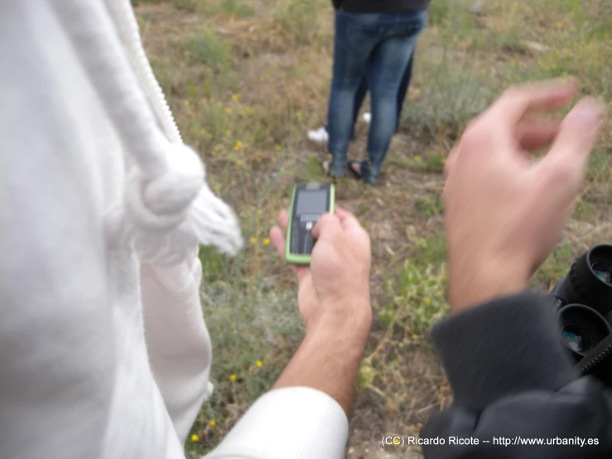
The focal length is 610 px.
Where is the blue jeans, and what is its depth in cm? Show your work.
Pixel: (383, 77)
Endpoints: (341, 175), (383, 14)
Apparent size = sqrt((383 - 341)^2 + (175 - 14)^2) = 166 px
Actual size ≈ 82.0 cm
Distance = focal length * actual size / apparent size = 610 * 82.0 / 166 = 301.3 cm
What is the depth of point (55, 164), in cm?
78.1
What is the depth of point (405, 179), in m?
3.385
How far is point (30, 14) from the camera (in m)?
0.743
